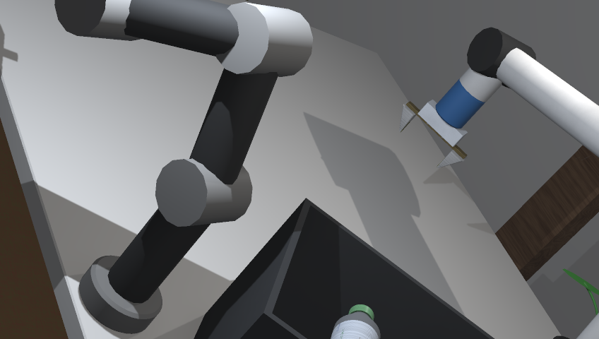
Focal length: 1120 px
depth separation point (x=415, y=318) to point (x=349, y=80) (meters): 0.96
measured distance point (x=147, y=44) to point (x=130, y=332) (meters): 0.71
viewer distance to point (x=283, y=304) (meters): 1.40
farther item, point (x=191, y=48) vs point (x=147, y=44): point (x=147, y=44)
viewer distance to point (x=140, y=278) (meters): 1.28
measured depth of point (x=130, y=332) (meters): 1.31
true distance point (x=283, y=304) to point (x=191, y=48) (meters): 0.38
